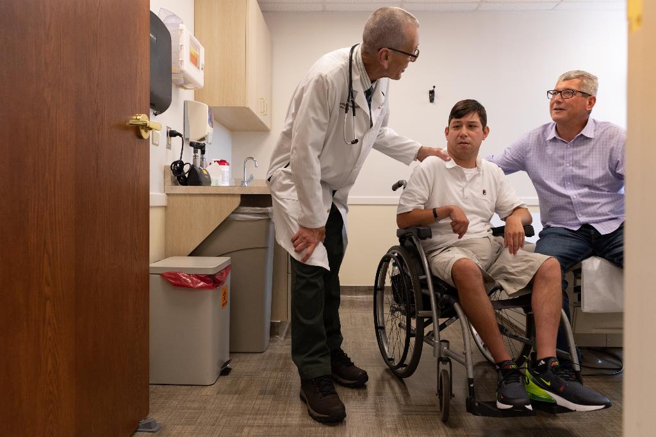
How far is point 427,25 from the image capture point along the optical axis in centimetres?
383

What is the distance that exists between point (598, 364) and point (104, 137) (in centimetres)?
214

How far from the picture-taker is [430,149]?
2.02 m

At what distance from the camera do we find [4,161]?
2.87 feet

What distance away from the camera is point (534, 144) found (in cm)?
229

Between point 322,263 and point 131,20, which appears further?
point 322,263

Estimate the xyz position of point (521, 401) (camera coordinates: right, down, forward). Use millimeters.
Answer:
(543, 514, 1380)

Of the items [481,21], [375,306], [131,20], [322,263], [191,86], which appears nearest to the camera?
[131,20]

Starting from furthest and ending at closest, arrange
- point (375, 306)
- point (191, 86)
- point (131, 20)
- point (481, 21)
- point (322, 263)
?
1. point (481, 21)
2. point (191, 86)
3. point (375, 306)
4. point (322, 263)
5. point (131, 20)

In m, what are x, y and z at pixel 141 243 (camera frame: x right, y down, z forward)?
(-0.57, 0.08, 1.49)

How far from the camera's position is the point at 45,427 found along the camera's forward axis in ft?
3.35

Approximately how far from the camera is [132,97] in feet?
4.61

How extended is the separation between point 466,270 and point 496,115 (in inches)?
104

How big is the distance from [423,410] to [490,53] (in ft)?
10.00

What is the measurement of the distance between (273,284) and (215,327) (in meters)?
0.61

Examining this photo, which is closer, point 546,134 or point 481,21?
point 546,134

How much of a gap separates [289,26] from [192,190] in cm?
211

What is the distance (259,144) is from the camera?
3.88 meters

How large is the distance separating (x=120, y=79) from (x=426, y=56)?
2982 mm

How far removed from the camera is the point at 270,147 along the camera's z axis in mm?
3885

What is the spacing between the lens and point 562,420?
162 cm

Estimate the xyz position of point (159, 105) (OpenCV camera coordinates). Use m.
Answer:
(-0.72, -0.48, 2.08)

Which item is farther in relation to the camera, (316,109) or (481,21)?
(481,21)
